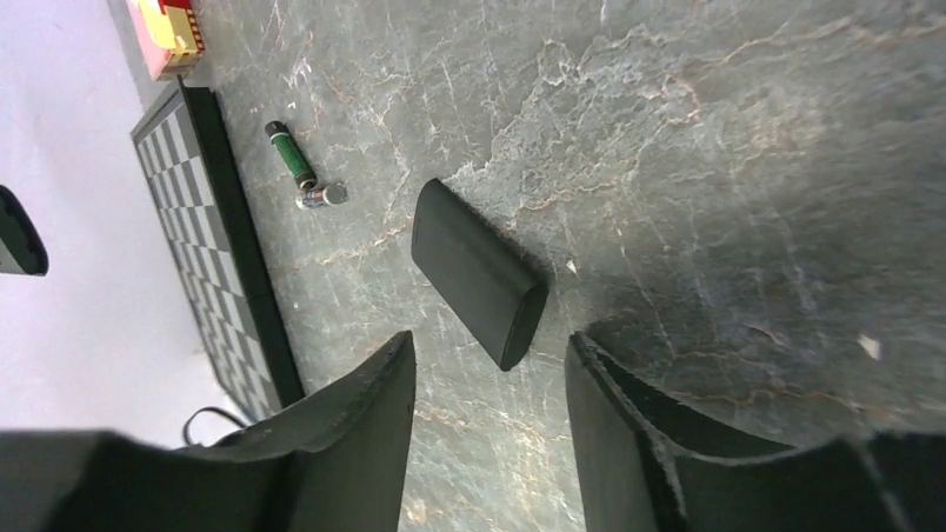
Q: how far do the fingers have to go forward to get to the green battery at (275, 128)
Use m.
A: ~0.149 metres
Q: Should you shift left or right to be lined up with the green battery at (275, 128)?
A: left
